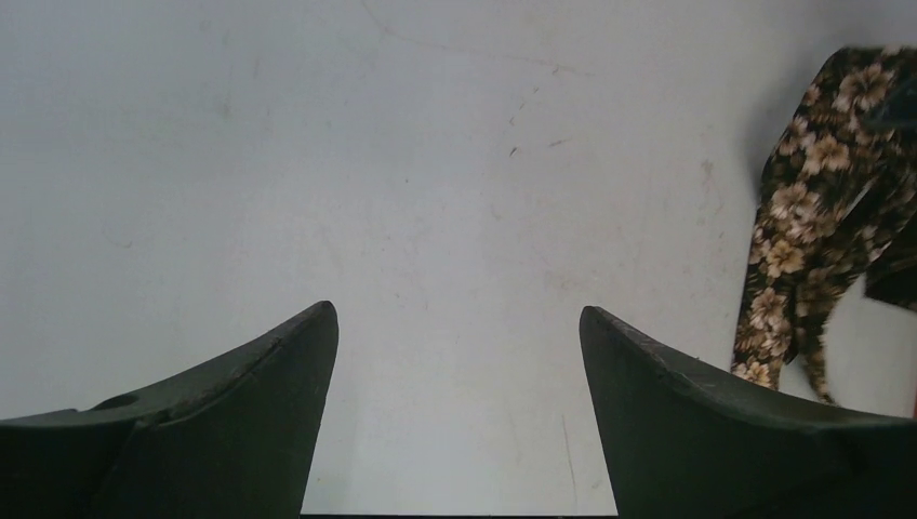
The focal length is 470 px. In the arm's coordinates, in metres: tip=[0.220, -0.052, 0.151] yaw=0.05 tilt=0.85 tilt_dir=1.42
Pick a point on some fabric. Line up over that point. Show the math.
Fabric: at (835, 226)
Going straight down, the gripper lands at: (403, 276)
Gap right in the image ≈ 0.316 m
Gap up in the image ≈ 0.033 m
Image right, in the arm's axes = (cos(yaw), sin(yaw)) = (cos(0.05), sin(0.05)) = (0.999, 0.050)
Image up, in the arm's axes = (-sin(yaw), cos(yaw)) = (-0.050, 0.999)
Move = gap right × image right + gap up × image up = 0.316 × (0.999, 0.050) + 0.033 × (-0.050, 0.999) = (0.314, 0.049) m
Goal = tip + move = (0.220, -0.052) + (0.314, 0.049) = (0.534, -0.003) m
Distance to move = √(0.314² + 0.049²) = 0.318 m
Already lined up (within 0.02 m)? 0.318 ≥ 0.02, so no
